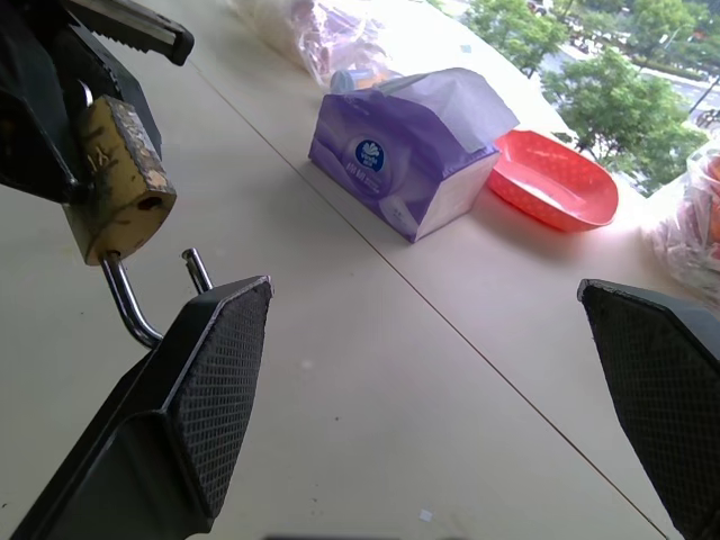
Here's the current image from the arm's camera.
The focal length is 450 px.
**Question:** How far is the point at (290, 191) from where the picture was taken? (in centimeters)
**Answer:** 33.0 centimeters

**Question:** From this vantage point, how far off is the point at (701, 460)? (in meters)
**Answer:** 0.063 meters

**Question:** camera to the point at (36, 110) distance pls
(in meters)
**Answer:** 0.089 meters

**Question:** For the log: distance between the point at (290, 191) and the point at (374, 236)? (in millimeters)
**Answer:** 70 millimeters

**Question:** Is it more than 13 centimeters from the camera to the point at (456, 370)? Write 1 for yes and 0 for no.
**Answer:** 1

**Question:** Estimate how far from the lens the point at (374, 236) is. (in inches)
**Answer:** 12.9 inches

